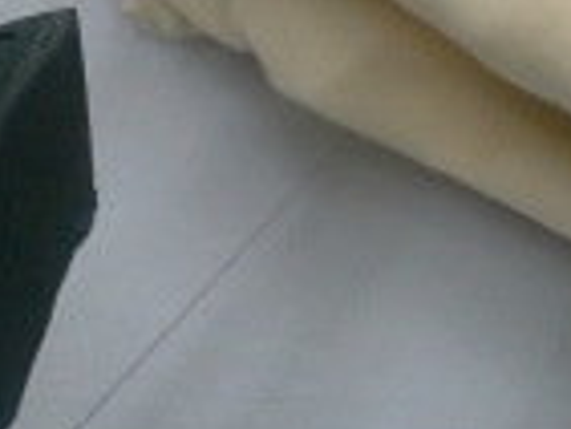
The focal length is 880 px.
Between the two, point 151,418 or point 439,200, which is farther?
point 439,200

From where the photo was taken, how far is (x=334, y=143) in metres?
0.182

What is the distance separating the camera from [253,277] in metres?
0.168

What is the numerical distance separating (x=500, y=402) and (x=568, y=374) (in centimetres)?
1.5

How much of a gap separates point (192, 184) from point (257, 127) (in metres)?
0.019

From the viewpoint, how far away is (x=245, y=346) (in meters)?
0.163

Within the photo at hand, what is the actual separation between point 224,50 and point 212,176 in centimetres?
3.0

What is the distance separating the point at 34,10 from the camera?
0.188 m

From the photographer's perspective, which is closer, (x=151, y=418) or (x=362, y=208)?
(x=151, y=418)

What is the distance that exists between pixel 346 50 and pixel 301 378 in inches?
2.36

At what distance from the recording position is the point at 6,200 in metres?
0.085

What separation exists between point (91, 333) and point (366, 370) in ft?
0.166

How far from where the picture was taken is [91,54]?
0.607ft

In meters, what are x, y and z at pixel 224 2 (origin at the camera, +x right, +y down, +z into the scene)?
(-0.011, -0.040, 0.164)

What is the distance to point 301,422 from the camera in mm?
158

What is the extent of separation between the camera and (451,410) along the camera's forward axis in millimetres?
162

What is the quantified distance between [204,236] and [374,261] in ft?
0.109

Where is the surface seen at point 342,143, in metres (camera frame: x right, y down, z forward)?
(0.012, -0.015, 0.182)

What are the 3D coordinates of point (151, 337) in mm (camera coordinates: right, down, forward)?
(-24, 22, 162)

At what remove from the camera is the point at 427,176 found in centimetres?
18.1
